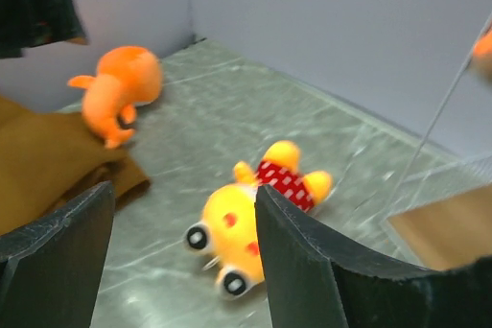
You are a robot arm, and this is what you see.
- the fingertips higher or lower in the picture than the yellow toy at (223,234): higher
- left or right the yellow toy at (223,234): right
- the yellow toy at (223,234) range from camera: 416 millimeters
